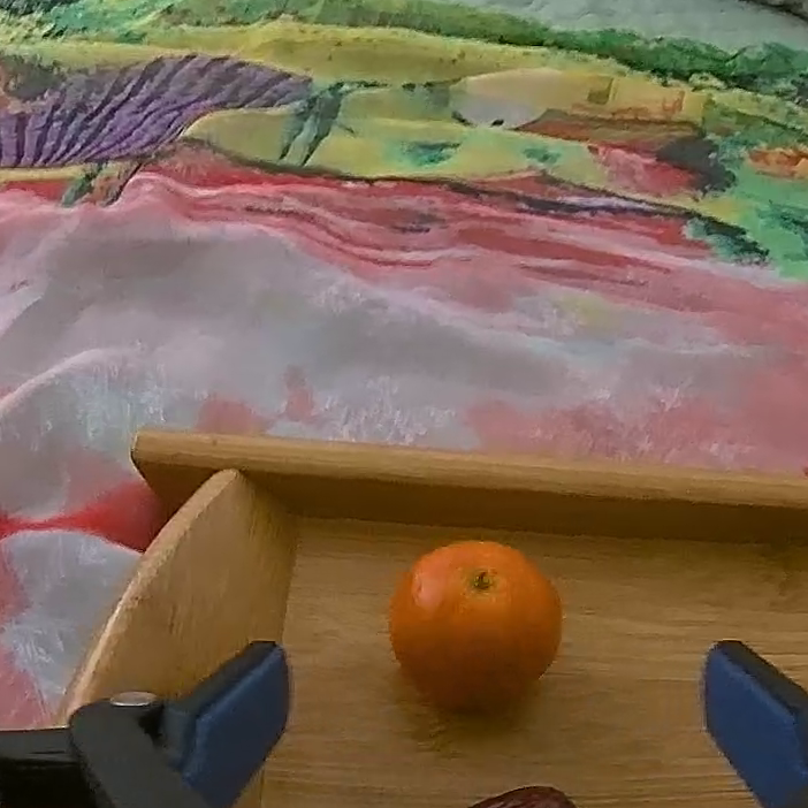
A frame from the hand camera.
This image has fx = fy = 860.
Input: Find the true width of the orange at (478, 622). Answer in a sentence.
Output: I'd estimate 35 millimeters.
